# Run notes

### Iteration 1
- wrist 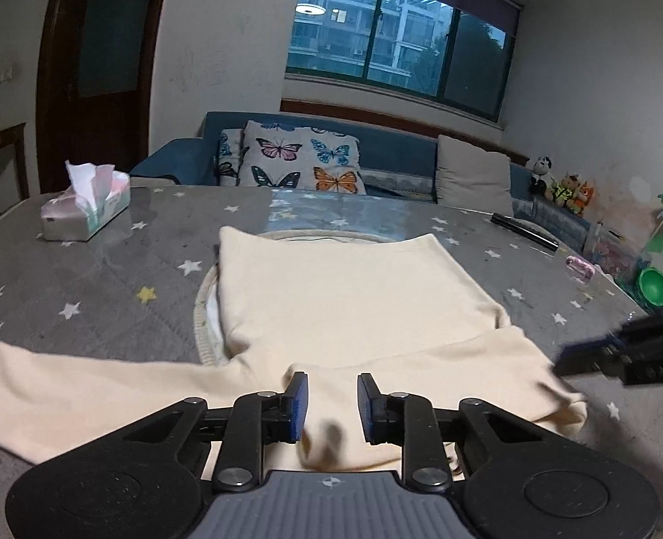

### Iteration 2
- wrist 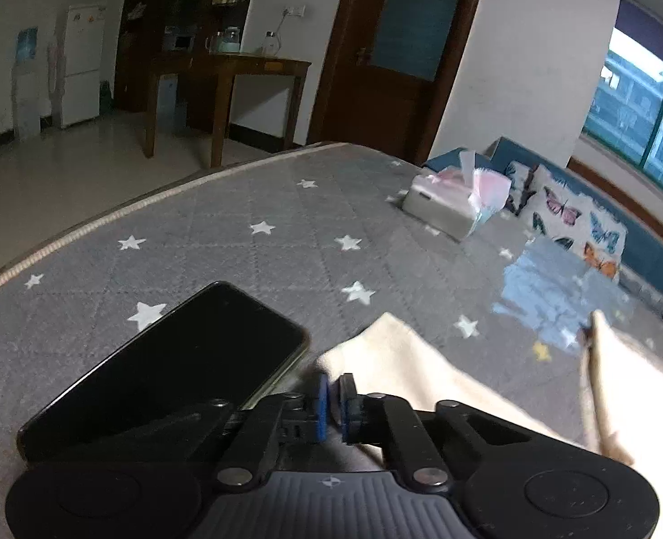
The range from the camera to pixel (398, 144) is 214 centimeters.
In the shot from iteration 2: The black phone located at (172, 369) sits 15 centimeters from the camera.
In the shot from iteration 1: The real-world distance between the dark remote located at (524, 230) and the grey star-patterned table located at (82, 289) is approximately 76 centimeters.
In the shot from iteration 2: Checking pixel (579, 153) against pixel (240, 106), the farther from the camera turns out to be pixel (240, 106).
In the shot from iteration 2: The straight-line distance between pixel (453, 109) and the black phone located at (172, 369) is 204 centimeters.
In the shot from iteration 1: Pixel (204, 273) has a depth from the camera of 32 centimeters.
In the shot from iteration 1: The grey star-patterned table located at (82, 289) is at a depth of 26 centimeters.
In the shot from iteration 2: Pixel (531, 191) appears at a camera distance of 136 centimeters.
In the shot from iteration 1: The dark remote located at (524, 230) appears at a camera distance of 64 centimeters.
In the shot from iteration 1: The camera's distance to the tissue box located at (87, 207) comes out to 32 centimeters.
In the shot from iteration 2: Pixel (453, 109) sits 174 centimeters from the camera.
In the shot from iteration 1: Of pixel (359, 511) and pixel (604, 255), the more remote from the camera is pixel (604, 255).
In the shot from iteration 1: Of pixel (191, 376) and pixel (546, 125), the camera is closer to pixel (191, 376).
